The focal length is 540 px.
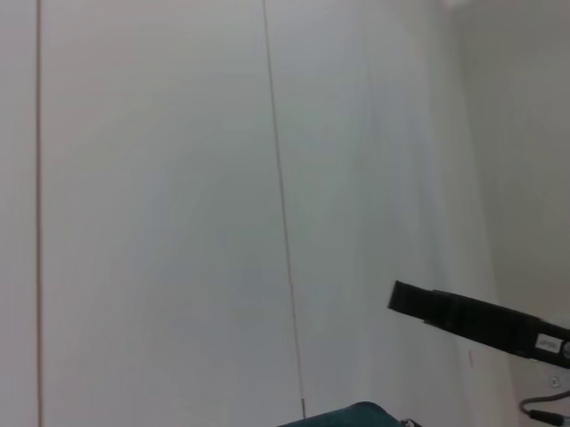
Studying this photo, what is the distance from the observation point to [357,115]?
1.054m

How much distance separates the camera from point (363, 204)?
1.002 m

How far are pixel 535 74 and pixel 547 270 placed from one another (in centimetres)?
61.3

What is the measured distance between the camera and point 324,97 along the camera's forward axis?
0.954 metres

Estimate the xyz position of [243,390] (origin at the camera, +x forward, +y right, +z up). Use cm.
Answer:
(64.3, -4.2, -20.7)

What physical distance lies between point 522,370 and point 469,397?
437mm

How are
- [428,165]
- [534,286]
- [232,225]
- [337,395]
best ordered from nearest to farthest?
[232,225] < [337,395] < [428,165] < [534,286]

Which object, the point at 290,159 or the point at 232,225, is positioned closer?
the point at 232,225

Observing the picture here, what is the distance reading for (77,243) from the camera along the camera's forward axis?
1.634 ft

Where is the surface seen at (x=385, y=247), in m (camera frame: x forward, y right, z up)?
(1.044, 0.204, -0.062)

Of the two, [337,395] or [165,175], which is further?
[337,395]

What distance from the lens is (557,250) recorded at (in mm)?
1603

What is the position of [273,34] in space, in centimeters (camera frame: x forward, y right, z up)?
(85.1, -0.8, 28.4)

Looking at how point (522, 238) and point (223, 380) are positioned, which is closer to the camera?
point (223, 380)

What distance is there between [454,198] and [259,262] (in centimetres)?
93.0

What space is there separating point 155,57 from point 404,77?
2.760 ft

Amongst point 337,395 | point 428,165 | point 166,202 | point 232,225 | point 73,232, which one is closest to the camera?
point 73,232

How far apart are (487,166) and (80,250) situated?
152.8cm

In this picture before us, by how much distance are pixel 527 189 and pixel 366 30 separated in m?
0.826

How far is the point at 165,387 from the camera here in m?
0.549

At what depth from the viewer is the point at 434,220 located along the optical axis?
1306mm

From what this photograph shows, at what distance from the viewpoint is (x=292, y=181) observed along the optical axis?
81.8 cm

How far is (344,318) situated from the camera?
34.17 inches
